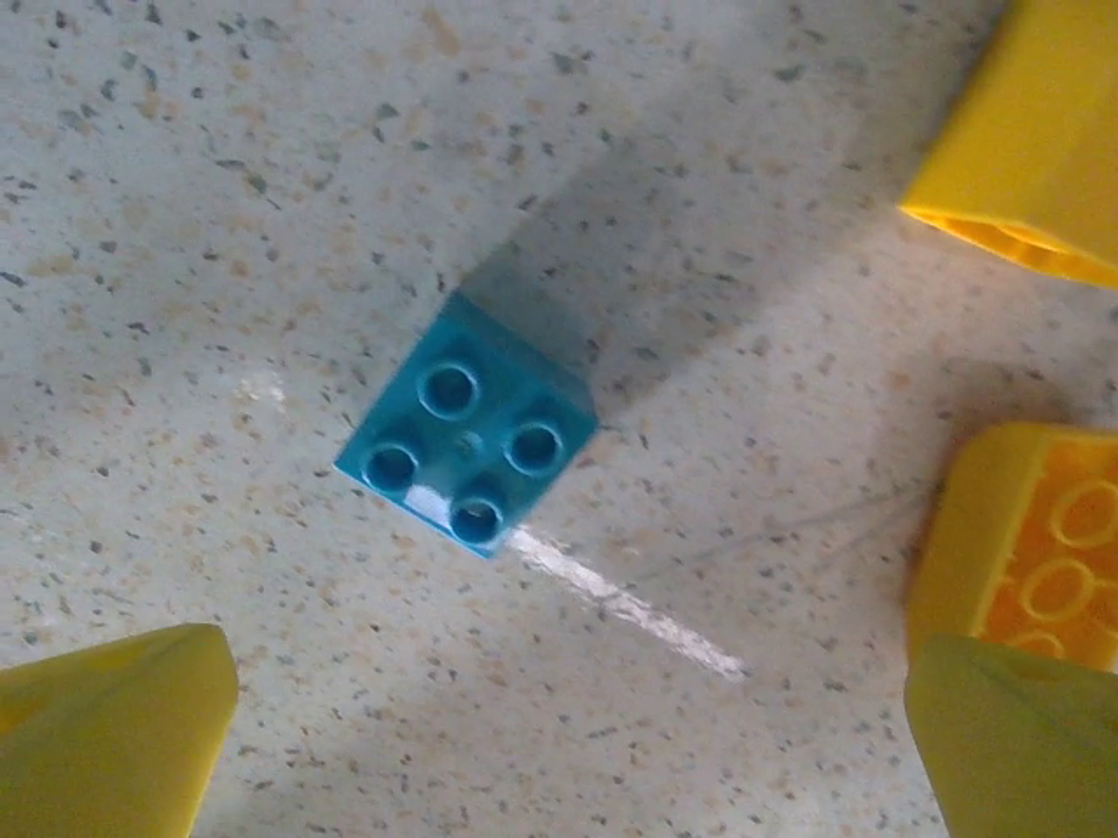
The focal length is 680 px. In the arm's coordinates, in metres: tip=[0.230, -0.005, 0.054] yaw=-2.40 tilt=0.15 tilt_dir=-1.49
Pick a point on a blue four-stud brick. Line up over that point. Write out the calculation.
Blue four-stud brick: at (469, 447)
Where the gripper would land: (548, 508)
Offset right in the picture ≈ -0.013 m
Offset up in the picture ≈ 0.023 m
Picture right, in the arm's axes = (cos(yaw), sin(yaw)) = (cos(-2.40), sin(-2.40)) = (-0.737, -0.675)
Picture up, in the arm's axes = (-sin(yaw), cos(yaw)) = (0.675, -0.737)
Move = offset right × picture right + offset up × picture up = -0.013 × (-0.737, -0.675) + 0.023 × (0.675, -0.737) = (0.025, -0.008) m
New position = tip + move = (0.230, -0.005) + (0.025, -0.008) = (0.255, -0.013) m
Length of the move = √(0.025² + (-0.008)²) = 0.026 m
Lined up already (within 0.02 m)? 0.026 ≥ 0.02, so no
